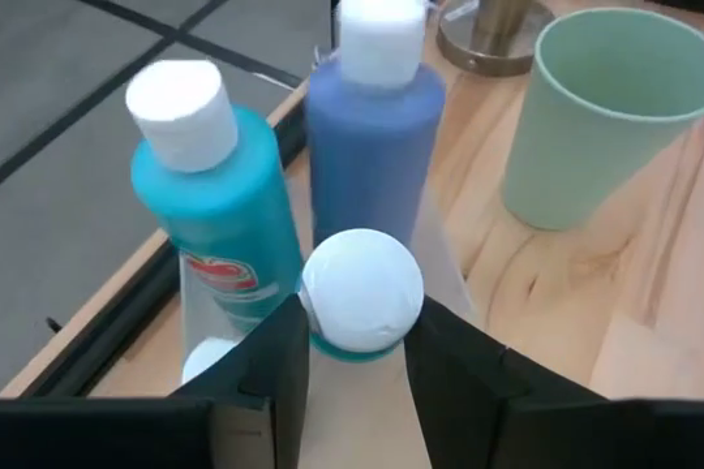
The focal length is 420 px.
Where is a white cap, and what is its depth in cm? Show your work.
Position in the image: (359, 289)
Opposite edges: (345, 230), (380, 357)
Size in the image = √((380 − 345)² + (357 − 230)²) = 132 px
Actual size ≈ 2.9 cm
Distance = focal length × actual size ÷ size in the image = 420 × 2.9 ÷ 132 = 9.2 cm
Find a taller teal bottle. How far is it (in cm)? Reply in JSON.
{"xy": [220, 196], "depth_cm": 13.0}
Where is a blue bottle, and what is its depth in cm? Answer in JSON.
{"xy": [374, 124], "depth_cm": 12.7}
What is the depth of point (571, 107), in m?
0.186
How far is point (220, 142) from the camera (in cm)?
12.7
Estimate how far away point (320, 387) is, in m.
0.228
